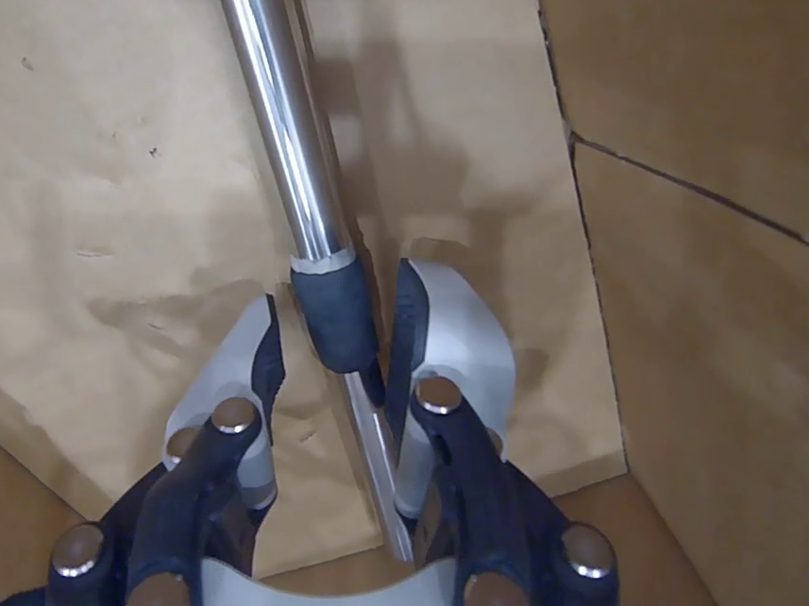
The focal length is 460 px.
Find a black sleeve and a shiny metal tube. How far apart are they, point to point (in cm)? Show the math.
Black sleeve: at (336, 319), depth ≈ 12.5 cm
Shiny metal tube: at (261, 60), depth ≈ 9.7 cm
Offset across the image ≈ 6.1 cm
Depth offset = 12.5 − 9.7 = 2.8 cm
Distance = √(offset across the image² + depth offset²) = √(6.1² + 2.8²) = 6.7 cm
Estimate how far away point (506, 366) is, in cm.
9.6
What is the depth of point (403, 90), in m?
0.12
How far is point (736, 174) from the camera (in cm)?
6.8
